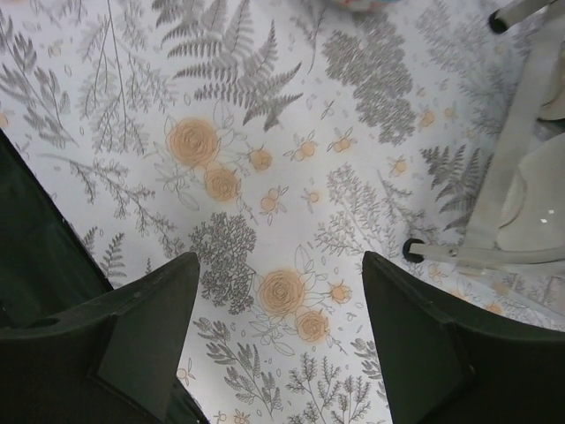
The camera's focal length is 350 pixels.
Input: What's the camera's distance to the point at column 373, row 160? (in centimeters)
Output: 32.5 cm.
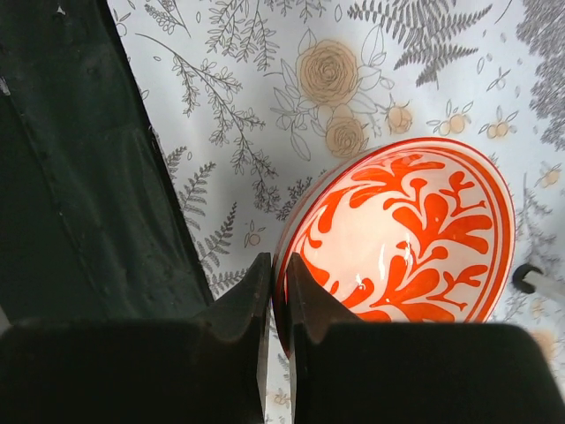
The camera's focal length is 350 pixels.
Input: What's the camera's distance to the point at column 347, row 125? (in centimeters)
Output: 22.7 cm.
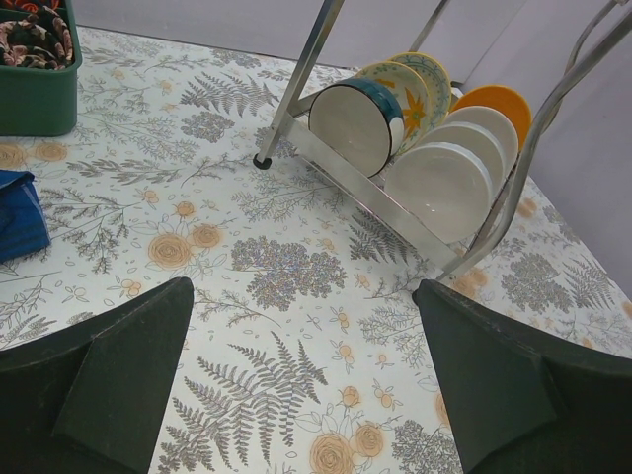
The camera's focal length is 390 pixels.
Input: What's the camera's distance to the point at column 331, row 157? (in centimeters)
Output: 45.1 cm.
